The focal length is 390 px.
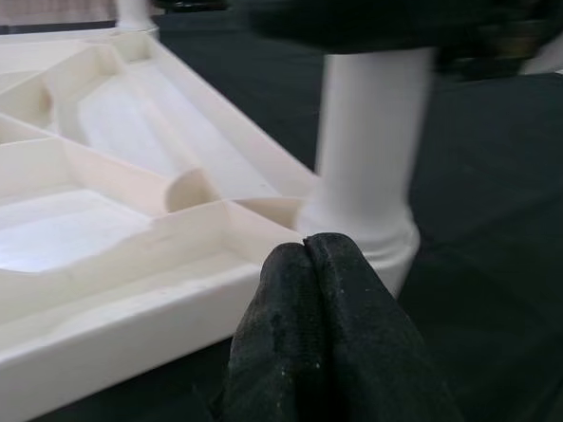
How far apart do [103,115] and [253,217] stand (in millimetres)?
183

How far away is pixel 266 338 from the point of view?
62 mm

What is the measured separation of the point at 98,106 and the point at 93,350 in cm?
22.8

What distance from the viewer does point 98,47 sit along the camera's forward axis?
357mm

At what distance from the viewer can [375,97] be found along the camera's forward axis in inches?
4.53

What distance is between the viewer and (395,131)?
0.400 feet

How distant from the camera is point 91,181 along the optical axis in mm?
205

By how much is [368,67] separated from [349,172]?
0.120 ft

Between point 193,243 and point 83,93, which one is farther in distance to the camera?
point 83,93

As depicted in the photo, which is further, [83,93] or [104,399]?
[83,93]

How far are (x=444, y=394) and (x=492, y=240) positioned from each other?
0.627 feet

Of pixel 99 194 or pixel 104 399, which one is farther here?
pixel 99 194

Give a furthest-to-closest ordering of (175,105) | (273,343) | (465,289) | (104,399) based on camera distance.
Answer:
1. (175,105)
2. (465,289)
3. (104,399)
4. (273,343)

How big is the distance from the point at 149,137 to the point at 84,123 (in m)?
0.052

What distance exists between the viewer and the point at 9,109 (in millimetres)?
252

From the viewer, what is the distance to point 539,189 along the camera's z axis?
275mm

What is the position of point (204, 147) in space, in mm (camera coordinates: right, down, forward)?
(-50, -41, 252)

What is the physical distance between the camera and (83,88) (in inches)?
12.41

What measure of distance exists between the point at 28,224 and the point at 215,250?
93 millimetres

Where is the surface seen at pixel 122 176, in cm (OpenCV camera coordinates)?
(-8.2, -1.7, 19.8)

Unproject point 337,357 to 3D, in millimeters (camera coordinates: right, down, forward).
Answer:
(9, 23, 61)

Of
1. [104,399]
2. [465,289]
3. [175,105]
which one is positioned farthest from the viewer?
[175,105]

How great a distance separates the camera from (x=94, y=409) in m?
0.129
